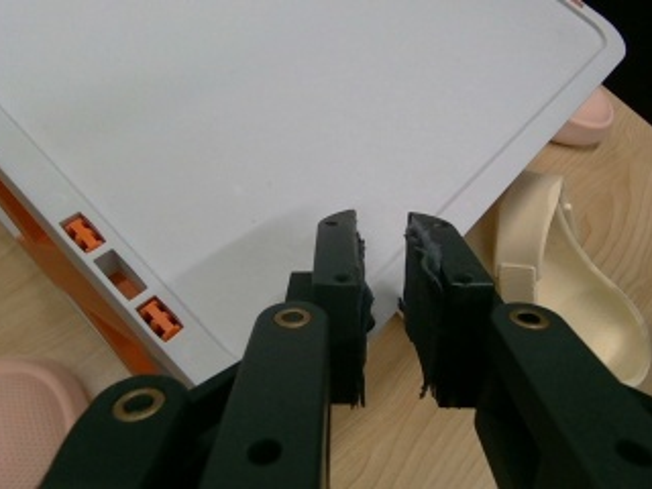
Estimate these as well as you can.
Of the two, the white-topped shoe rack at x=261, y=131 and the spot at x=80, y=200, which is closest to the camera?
the spot at x=80, y=200

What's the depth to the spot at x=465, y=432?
27.2 centimetres

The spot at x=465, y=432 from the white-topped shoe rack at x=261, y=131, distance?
23.3 centimetres

